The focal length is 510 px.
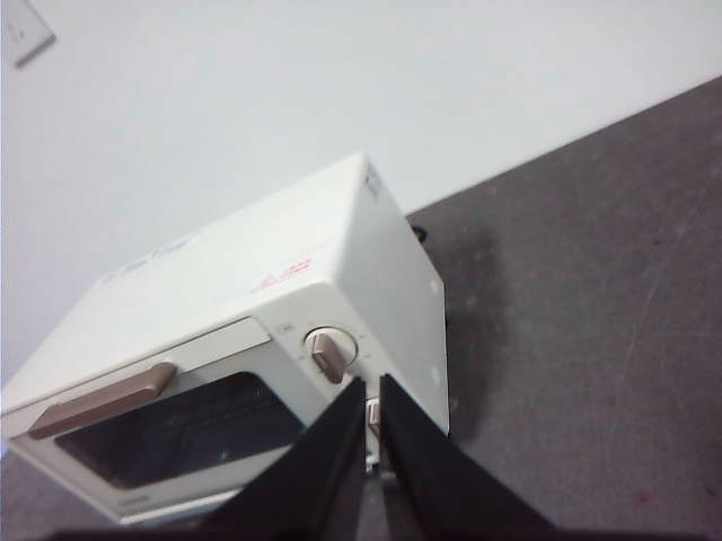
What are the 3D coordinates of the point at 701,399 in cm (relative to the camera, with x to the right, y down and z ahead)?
(22.4, 8.9, 34.6)

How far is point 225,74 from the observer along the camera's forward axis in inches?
27.62

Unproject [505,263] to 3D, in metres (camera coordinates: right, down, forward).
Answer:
(0.153, -0.007, 0.574)

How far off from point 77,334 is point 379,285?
0.956 ft

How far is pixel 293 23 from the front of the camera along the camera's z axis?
65.7 centimetres

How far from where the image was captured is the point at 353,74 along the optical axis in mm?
688

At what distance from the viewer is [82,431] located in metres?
0.441

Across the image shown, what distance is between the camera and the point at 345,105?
0.712 meters

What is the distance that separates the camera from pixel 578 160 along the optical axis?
2.190 ft

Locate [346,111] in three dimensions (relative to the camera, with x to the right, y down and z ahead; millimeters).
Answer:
(-33, -223, 716)

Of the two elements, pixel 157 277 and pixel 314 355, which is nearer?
pixel 314 355

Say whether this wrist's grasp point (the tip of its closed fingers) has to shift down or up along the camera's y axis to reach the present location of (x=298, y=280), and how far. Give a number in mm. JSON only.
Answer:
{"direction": "up", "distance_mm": 23}

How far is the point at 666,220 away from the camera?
19.60 inches

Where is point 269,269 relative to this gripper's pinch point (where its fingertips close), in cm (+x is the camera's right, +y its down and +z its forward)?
(-7.2, -2.9, 23.2)

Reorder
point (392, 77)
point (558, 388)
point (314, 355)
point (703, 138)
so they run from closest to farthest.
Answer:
1. point (314, 355)
2. point (558, 388)
3. point (703, 138)
4. point (392, 77)

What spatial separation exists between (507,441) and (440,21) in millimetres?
509

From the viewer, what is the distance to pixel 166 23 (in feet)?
2.199

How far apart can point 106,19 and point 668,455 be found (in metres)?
0.785

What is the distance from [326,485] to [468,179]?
0.724 meters

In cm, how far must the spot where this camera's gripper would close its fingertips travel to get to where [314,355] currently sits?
20.2

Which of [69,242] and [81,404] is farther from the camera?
[69,242]

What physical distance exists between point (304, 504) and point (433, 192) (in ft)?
2.400

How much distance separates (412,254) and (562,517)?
0.802 ft

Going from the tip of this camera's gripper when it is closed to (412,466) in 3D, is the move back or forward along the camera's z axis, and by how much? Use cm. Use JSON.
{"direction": "back", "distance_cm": 4.4}

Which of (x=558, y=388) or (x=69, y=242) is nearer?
(x=558, y=388)

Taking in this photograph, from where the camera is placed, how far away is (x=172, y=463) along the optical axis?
1.474 ft

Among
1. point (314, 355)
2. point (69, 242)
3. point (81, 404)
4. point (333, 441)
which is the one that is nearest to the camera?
point (333, 441)
